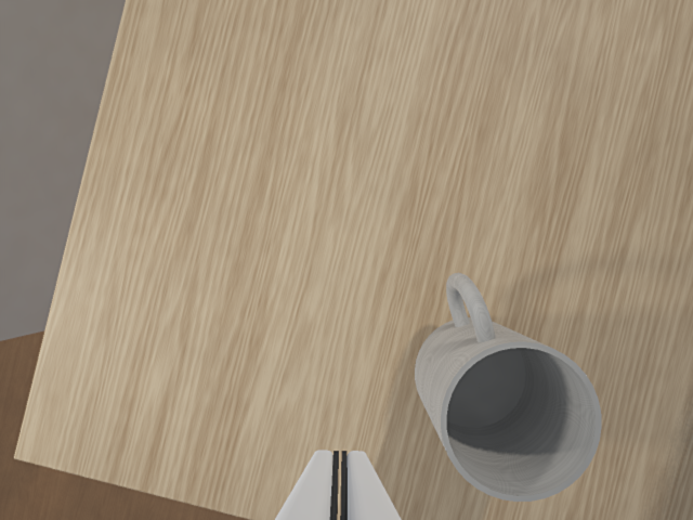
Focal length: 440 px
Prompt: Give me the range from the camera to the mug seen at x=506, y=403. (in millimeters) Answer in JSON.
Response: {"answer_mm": 309}

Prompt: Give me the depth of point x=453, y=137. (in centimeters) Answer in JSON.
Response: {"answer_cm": 31.4}

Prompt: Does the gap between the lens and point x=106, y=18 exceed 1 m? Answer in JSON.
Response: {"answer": false}

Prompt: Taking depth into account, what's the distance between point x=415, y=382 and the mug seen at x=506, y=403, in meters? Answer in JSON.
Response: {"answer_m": 0.065}

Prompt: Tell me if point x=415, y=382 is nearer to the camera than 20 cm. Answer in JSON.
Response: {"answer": false}

